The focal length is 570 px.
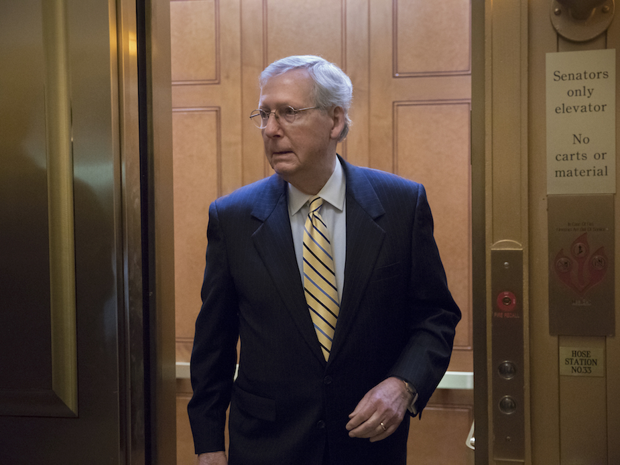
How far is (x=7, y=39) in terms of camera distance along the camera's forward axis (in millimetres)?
1485

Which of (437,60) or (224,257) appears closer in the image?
(224,257)

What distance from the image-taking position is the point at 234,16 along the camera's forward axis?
9.41 feet

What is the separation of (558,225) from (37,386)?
4.63ft

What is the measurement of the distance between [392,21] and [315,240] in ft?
5.38

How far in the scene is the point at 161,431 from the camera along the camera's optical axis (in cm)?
164

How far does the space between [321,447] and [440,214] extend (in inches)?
61.8

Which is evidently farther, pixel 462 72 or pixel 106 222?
pixel 462 72

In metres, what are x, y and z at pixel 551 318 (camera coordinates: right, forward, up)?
(0.61, 1.47, -0.22)

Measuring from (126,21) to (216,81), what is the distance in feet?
4.63

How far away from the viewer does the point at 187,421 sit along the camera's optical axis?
301 centimetres

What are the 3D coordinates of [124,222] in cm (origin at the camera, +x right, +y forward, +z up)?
(-49, 150, 3)

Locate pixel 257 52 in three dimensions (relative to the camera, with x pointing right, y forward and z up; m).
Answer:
(-0.26, 2.87, 0.90)

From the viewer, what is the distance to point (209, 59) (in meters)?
2.91

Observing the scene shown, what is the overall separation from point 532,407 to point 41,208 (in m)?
1.37

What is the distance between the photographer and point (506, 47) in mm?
1452

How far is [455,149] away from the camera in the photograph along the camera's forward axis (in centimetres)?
277

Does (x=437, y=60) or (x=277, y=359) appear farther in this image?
(x=437, y=60)

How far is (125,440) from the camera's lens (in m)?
1.51

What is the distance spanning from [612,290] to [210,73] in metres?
2.16

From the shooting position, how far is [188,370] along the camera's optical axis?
303 centimetres
